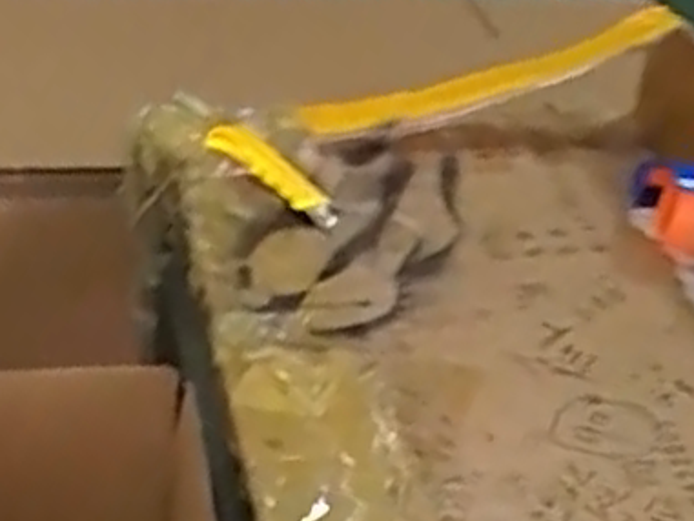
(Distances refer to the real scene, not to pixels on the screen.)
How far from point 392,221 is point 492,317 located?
5.43 inches

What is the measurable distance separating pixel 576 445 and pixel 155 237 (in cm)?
53.8

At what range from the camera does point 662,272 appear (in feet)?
3.822

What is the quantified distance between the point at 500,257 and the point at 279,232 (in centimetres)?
20.6

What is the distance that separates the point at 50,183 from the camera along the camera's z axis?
1351 mm

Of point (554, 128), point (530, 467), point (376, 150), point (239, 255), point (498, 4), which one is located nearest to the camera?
point (530, 467)

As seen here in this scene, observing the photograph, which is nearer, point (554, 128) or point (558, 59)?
point (558, 59)

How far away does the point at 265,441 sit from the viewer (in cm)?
93.6

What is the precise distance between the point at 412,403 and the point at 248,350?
14.0 cm

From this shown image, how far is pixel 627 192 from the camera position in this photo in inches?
48.72

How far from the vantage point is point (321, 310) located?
3.516 ft

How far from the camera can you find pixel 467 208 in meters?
1.190

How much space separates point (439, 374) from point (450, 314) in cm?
9.7

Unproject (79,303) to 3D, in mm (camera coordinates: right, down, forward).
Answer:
(-311, 49, 1410)

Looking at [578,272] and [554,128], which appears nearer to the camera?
[578,272]

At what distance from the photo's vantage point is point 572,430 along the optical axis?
99.3 cm

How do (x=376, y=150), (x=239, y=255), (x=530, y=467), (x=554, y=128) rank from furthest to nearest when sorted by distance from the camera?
(x=554, y=128) → (x=376, y=150) → (x=239, y=255) → (x=530, y=467)

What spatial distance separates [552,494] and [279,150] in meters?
0.422

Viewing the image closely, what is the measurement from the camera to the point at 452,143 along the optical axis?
1.304 m

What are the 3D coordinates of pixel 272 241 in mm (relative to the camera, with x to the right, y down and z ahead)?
(-69, -18, 1134)

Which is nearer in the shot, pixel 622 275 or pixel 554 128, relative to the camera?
pixel 622 275

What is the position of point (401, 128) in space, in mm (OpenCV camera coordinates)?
(54, -133, 1258)

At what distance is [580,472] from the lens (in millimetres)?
964
